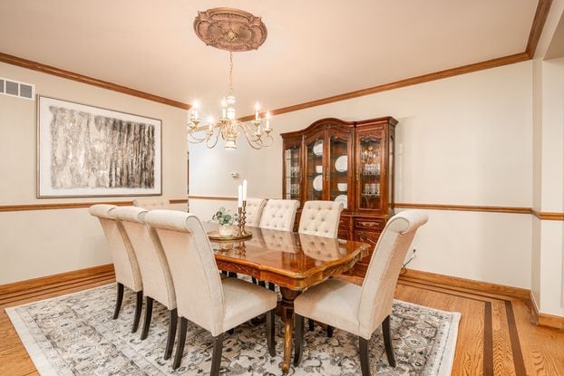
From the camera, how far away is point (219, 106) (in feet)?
15.6

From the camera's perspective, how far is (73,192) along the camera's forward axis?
3531 mm

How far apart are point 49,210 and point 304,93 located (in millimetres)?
3573

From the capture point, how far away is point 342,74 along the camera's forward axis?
3416 millimetres

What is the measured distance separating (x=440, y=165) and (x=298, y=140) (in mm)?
1905

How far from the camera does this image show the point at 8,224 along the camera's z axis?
3069 mm

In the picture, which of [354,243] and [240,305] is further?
[354,243]

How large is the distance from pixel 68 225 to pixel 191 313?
2.79m

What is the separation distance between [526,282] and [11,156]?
5600 mm

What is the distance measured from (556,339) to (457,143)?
202 centimetres

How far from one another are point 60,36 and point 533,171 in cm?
471

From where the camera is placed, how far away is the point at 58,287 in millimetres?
3192

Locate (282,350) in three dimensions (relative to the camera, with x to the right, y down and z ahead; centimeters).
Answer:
(0, 113, 195)

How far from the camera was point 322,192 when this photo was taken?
13.0 feet

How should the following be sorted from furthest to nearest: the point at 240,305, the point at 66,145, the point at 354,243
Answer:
the point at 66,145 > the point at 354,243 > the point at 240,305

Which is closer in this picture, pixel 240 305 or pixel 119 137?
pixel 240 305

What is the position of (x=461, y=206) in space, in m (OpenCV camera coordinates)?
(2.06, 0.21, 3.21)

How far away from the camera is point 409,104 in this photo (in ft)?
11.8

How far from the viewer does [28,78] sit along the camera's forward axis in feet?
10.4

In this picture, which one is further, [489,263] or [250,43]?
[489,263]

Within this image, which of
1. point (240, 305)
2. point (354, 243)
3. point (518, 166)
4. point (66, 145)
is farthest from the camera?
point (66, 145)

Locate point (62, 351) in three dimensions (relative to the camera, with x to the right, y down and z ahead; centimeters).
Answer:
(-151, 113, 194)

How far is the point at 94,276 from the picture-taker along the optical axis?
3.60m
